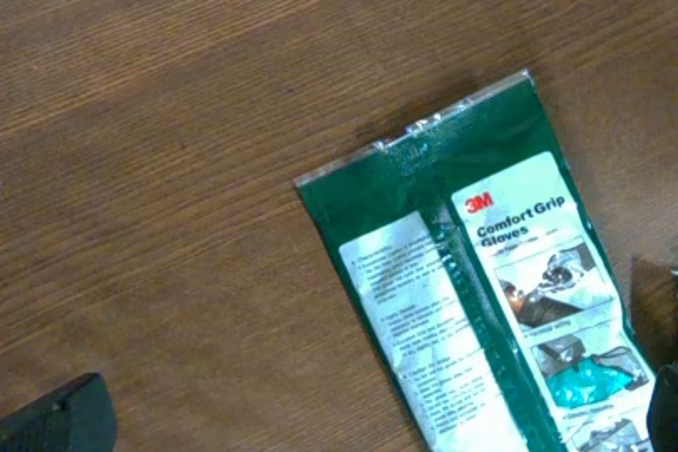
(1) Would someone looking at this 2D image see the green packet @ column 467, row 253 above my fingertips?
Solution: yes
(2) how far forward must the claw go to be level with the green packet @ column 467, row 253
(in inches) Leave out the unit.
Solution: 7.5
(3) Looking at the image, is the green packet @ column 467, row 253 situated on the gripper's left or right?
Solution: right
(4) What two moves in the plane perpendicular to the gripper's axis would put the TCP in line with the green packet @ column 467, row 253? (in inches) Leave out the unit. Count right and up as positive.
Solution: [1.8, -3.2]
